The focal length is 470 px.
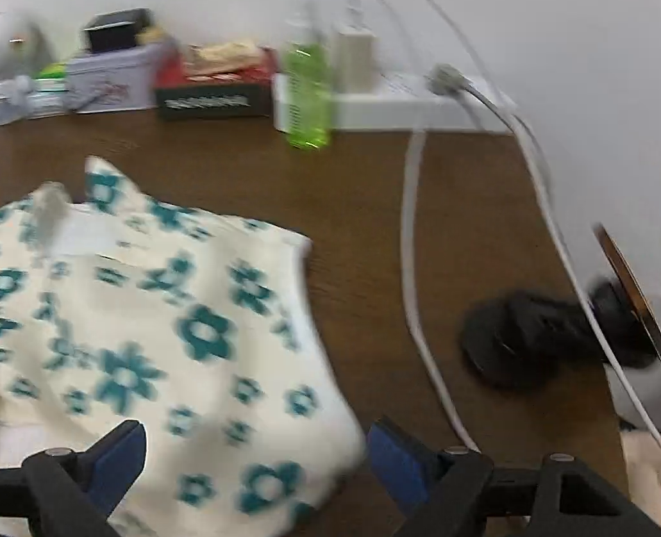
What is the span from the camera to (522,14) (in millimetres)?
397

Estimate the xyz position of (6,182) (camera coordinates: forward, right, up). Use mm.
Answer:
(365, -293, 86)

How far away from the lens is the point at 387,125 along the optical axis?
1.320 ft

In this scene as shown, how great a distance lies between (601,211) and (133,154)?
20.71 inches

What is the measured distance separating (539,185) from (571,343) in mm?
177

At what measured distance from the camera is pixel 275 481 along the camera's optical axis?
0.186 meters

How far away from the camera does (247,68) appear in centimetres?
42.2

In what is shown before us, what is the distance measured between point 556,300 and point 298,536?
7.11 inches

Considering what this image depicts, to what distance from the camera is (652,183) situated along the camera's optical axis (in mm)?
487

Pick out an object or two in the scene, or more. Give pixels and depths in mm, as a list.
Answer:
- white power strip (394, 103): 392 mm
- brown counter (388, 263): 298 mm
- dark box (218, 97): 405 mm
- grey tin (112, 81): 421 mm
- black stand (535, 340): 227 mm
- green bottle (308, 90): 355 mm

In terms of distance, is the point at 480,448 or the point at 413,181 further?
the point at 413,181

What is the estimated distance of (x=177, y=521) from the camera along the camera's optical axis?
168mm

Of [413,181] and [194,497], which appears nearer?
[194,497]

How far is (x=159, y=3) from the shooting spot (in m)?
0.431

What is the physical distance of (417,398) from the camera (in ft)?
0.766

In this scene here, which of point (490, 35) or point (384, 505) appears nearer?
point (384, 505)

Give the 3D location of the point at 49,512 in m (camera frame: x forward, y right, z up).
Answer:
(0.057, -0.042, -0.037)

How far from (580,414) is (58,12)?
0.611 m
